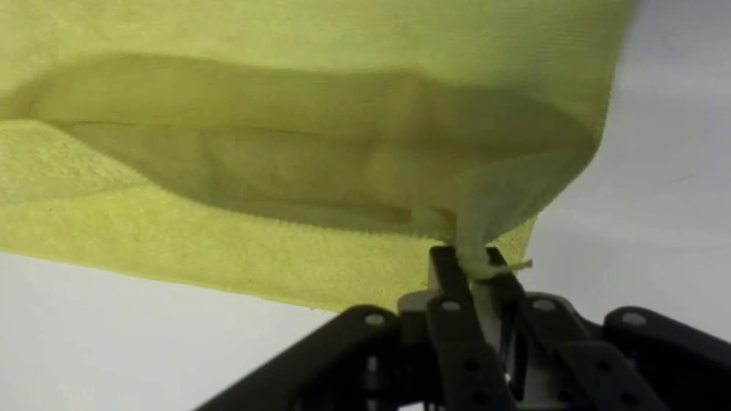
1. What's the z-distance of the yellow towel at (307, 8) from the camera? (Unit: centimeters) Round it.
Its depth is about 22 centimeters.
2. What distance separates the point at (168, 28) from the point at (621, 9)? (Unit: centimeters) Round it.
About 19 centimeters.
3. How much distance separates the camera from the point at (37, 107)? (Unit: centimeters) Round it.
26 centimeters or so.
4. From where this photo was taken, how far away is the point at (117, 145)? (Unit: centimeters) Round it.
25 centimeters.
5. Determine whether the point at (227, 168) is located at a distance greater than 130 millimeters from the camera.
Yes.
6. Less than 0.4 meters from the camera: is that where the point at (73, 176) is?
Yes.
